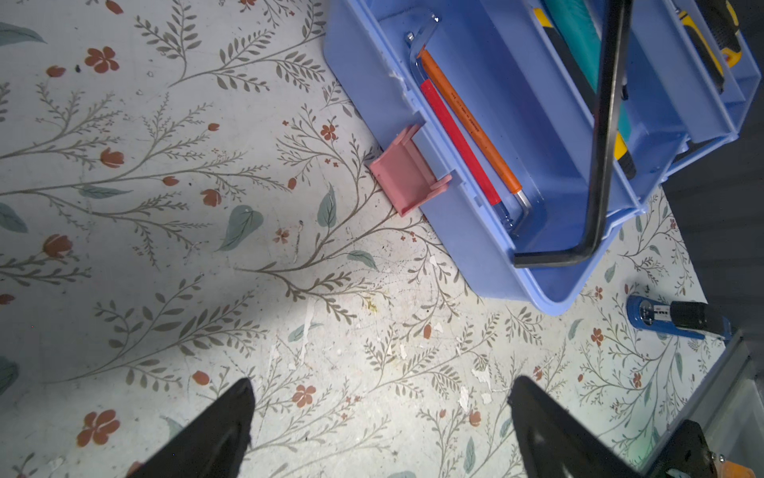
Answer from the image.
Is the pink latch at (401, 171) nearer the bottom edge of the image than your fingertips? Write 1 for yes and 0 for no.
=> 0
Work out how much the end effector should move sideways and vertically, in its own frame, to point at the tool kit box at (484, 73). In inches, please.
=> Right by 4.1 inches, then up by 4.1 inches
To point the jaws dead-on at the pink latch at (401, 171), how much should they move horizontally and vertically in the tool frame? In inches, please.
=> Right by 0.7 inches, then up by 1.5 inches
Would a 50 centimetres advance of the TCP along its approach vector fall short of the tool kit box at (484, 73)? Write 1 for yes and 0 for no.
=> 0
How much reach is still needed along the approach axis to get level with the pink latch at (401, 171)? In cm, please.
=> 14.2 centimetres
